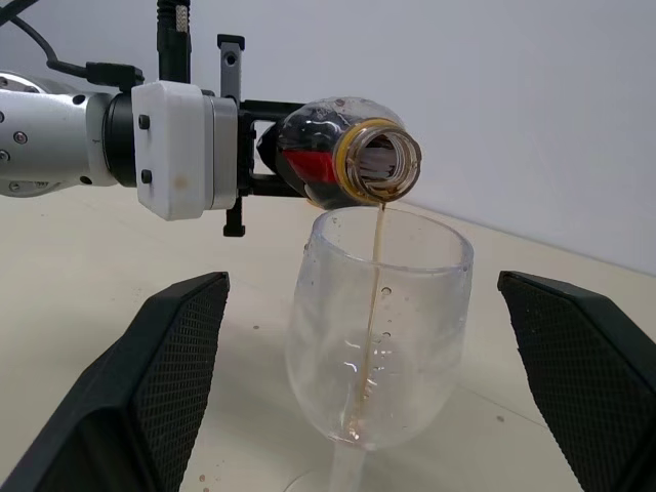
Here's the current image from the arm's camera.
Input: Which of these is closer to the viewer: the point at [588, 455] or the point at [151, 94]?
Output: the point at [588, 455]
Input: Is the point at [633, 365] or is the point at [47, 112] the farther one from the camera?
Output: the point at [47, 112]
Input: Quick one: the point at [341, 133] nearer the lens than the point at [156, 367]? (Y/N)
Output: N
